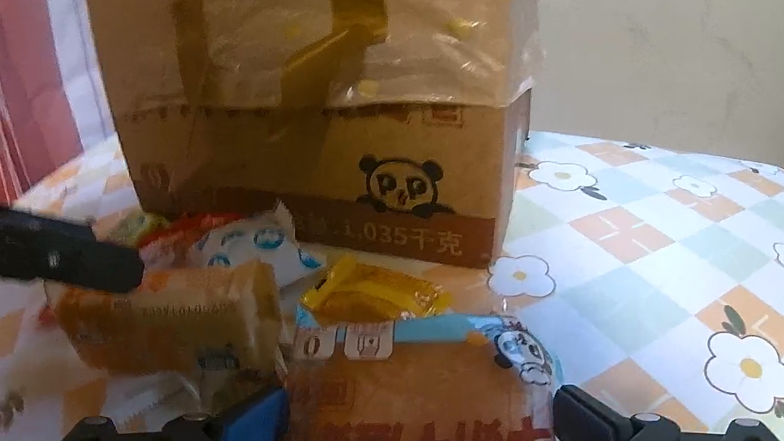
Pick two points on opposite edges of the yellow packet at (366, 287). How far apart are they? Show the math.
Real span: about 6.9 cm
Edge pixels: (307, 291), (434, 284)
Span in the image = sqrt((434 - 307)^2 + (291 - 284)^2) = 127 px
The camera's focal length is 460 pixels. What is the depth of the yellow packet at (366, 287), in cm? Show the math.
Depth = focal length * real span / span in the image = 460 * 6.9 / 127 = 25.0 cm
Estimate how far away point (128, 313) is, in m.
0.162
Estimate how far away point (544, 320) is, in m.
0.228
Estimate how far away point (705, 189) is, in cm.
33.8
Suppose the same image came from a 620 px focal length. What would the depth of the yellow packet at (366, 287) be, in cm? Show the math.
Depth = focal length * real span / span in the image = 620 * 6.9 / 127 = 33.7 cm
